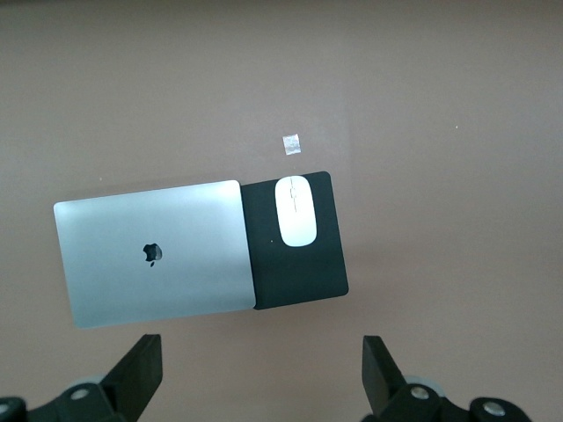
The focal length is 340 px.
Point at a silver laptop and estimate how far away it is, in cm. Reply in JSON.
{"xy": [161, 254], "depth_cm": 54.6}
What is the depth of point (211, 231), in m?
0.545
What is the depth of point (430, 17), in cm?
53.2
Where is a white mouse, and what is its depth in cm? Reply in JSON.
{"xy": [294, 197], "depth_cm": 54.9}
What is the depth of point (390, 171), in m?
0.549
